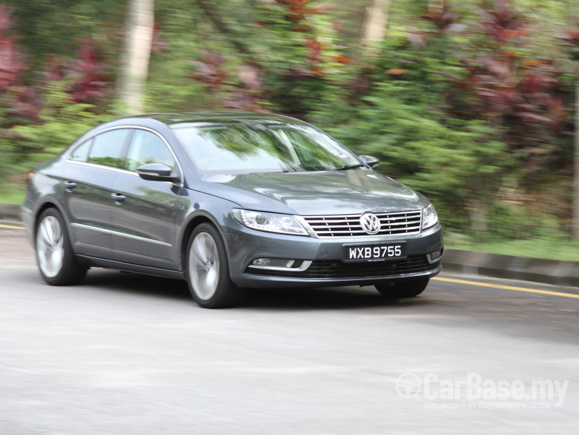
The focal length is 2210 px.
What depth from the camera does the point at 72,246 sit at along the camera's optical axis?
20.5 m

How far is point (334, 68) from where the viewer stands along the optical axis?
31875 millimetres

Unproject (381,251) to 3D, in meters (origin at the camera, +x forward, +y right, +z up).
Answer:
(17.05, 0.71, -0.26)

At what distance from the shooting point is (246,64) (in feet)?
110

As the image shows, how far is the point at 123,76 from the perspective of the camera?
121ft

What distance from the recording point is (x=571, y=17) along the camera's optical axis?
3134cm

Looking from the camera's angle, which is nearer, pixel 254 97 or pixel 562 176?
pixel 562 176

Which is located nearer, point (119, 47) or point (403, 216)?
point (403, 216)

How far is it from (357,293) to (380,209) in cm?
230

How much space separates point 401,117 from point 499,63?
5.06ft

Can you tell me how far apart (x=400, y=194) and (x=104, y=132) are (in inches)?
153

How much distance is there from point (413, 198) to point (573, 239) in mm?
7013

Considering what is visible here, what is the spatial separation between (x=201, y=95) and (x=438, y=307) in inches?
691

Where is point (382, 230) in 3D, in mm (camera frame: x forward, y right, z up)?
(17156, 722, -98)

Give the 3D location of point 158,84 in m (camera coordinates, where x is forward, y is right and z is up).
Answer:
(38.66, -2.29, 2.32)

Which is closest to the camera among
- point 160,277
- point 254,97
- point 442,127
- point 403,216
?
point 403,216

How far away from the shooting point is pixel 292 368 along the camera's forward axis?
13305 mm

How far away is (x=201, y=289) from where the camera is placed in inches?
700

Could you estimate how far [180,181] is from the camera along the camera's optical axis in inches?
719

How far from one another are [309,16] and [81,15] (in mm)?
13454

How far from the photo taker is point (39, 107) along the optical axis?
1559 inches

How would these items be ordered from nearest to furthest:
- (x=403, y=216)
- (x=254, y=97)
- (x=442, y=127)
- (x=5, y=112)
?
(x=403, y=216) → (x=442, y=127) → (x=254, y=97) → (x=5, y=112)

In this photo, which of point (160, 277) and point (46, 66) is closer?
point (160, 277)
